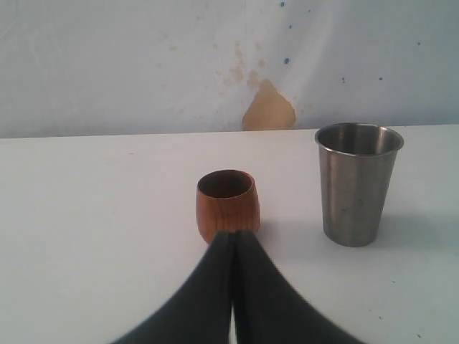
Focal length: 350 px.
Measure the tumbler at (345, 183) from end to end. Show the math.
Actual size ≈ 14.3 cm
Edge pixels: (329, 239), (364, 123)
Size in the image = √((364 - 329)² + (239 - 123)²) = 121 px
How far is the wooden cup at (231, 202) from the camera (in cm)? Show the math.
Actual size ≈ 7.3 cm
Edge pixels: (196, 210), (257, 197)
Size in the image = √((257 - 196)² + (210 - 197)²) = 62 px
Depth = focal length · actual size / size in the image = 350 · 7.3 / 62 = 41.2 cm
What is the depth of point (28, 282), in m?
0.391
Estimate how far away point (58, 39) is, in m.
0.738
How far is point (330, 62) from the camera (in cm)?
71.5
